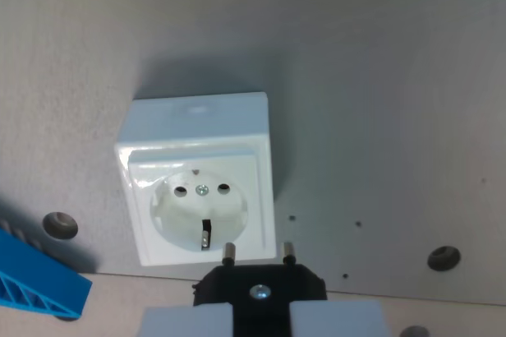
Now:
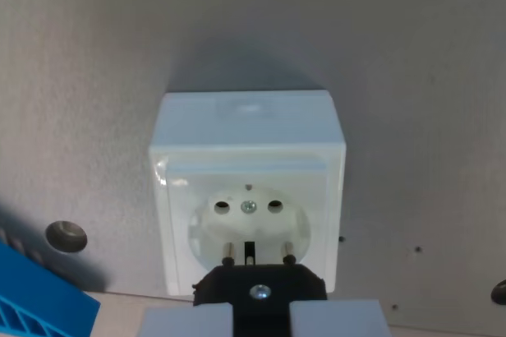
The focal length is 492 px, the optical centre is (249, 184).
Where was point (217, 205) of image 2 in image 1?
[176, 189]
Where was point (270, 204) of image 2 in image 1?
[219, 187]
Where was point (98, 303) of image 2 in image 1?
[91, 282]
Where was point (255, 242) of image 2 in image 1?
[210, 219]
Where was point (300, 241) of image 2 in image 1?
[243, 217]
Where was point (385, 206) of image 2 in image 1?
[326, 188]
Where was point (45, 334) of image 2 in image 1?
[45, 307]
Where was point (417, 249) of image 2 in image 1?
[358, 224]
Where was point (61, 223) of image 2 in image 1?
[55, 215]
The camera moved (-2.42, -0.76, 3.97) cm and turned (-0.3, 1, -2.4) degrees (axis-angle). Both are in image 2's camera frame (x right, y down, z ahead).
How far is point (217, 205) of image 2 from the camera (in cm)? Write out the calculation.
In image 1: (176, 189)
Lens distortion: small
Without the rotation = (176, 189) rotated by (0.3, -1, 2.4) degrees = (167, 183)
Parallax in x = 167 - 217 = -50 px
Pixels from centre = 167 - 249 = -82 px
Depth = (focal length * move right - pixels from centre * move ahead) / parallax = (492 * (-2.42) - (-82) * 3.97) / (-50) = (-1190.64 - (-325.54)) / (-50) = -865.1 / (-50) = 17.3 cm
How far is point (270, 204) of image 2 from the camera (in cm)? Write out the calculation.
In image 1: (219, 187)
Lens distortion: small
Without the rotation = (219, 187) rotated by (0.3, -1, 2.4) degrees = (210, 183)
Parallax in x = 210 - 270 = -60 px
Pixels from centre = 210 - 249 = -39 px
Depth = (focal length * move right - pixels from centre * move ahead) / parallax = (492 * (-2.42) - (-39) * 3.97) / (-60) = (-1190.64 - (-154.83)) / (-60) = -1035.81 / (-60) = 17.3 cm
